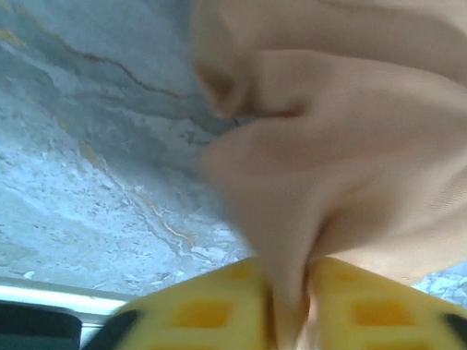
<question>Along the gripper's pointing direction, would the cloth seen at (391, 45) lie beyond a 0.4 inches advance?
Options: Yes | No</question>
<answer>Yes</answer>
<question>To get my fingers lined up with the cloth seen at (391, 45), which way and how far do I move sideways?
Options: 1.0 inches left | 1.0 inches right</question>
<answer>1.0 inches right</answer>
